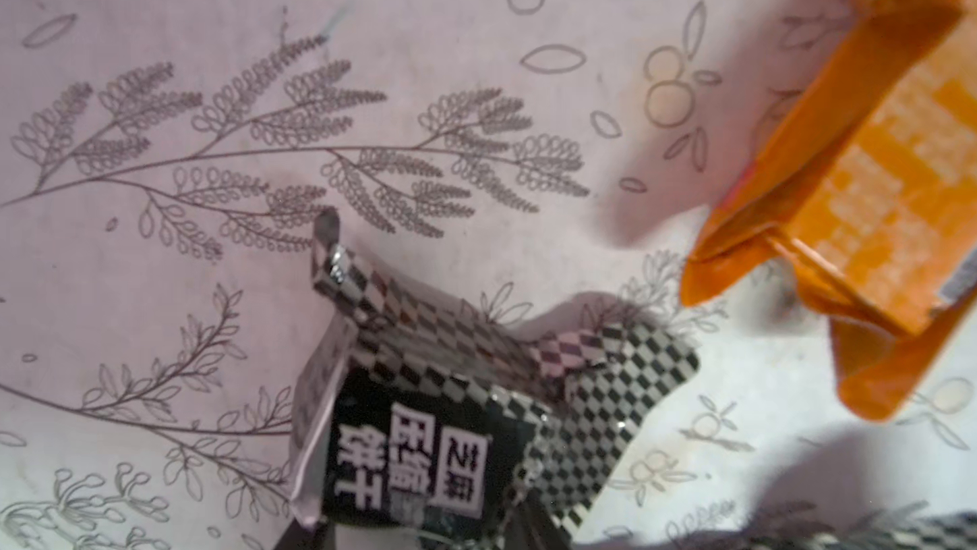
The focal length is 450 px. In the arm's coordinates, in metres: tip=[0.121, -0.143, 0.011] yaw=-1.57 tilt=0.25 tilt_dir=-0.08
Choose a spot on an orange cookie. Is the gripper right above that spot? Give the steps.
Orange cookie: pixel (915, 144)
Where the gripper would land: (426, 494)
Offset right in the picture ≈ 0.071 m
Offset up in the picture ≈ 0.069 m
Picture right, in the arm's axes = (cos(yaw), sin(yaw)) = (cos(-1.57), sin(-1.57)) = (0.001, -1.000)
Picture up, in the arm's axes = (-sin(yaw), cos(yaw)) = (1.000, 0.001)
Move = offset right × picture right + offset up × picture up = 0.071 × (0.001, -1.000) + 0.069 × (1.000, 0.001) = (0.069, -0.071) m
New position = tip + move = (0.121, -0.143) + (0.069, -0.071) = (0.190, -0.214) m
Distance to move = √(0.069² + (-0.071)²) = 0.099 m
Lined up (within 0.02 m)? 0.099 ≥ 0.02, so no
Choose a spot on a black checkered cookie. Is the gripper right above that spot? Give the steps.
Black checkered cookie: pixel (411, 459)
Where the gripper would land: (426, 494)
Offset right in the picture ≈ -0.002 m
Offset up in the picture ≈ 0.023 m
Picture right, in the arm's axes = (cos(yaw), sin(yaw)) = (cos(-1.57), sin(-1.57)) = (0.001, -1.000)
Picture up, in the arm's axes = (-sin(yaw), cos(yaw)) = (1.000, 0.001)
Move = offset right × picture right + offset up × picture up = -0.002 × (0.001, -1.000) + 0.023 × (1.000, 0.001) = (0.023, 0.002) m
New position = tip + move = (0.121, -0.143) + (0.023, 0.002) = (0.144, -0.141) m
Distance to move = √(0.023² + 0.002²) = 0.023 m
Lined up (within 0.02 m)? 0.023 ≥ 0.02, so no
